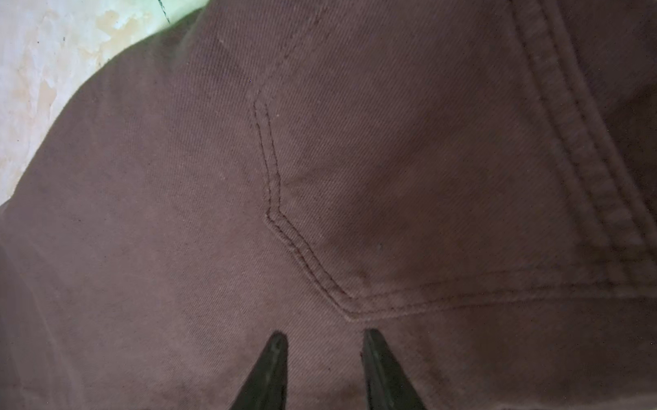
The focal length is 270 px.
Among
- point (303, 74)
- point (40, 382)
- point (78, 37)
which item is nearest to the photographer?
point (303, 74)

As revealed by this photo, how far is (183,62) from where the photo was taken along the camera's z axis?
125 mm

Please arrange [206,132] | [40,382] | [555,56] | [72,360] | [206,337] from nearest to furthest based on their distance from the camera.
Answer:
[555,56], [206,132], [206,337], [72,360], [40,382]

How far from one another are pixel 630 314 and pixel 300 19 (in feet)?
0.470

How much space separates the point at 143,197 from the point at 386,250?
150 mm

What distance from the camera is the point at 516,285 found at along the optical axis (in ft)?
0.306

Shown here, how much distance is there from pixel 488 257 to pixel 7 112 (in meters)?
0.457

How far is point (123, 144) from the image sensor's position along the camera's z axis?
0.517ft

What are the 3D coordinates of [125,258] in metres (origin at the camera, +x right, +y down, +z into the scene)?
(-0.143, 0.035, 0.188)

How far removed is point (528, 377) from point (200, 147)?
0.162m

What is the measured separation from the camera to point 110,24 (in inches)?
7.92

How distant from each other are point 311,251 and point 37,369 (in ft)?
1.213

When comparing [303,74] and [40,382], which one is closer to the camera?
[303,74]

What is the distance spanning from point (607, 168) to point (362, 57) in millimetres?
84

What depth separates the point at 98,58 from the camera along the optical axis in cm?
21.0

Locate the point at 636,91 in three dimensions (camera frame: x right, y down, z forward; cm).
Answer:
(8.8, -3.0, 8.0)

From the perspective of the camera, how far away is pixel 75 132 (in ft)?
0.554

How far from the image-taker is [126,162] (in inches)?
6.39

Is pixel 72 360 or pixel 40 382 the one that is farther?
pixel 40 382

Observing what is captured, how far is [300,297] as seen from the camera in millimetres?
134

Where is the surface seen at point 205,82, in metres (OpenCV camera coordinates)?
(-0.057, -0.053, 0.125)

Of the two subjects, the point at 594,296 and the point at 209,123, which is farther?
the point at 209,123

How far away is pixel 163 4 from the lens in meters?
0.177
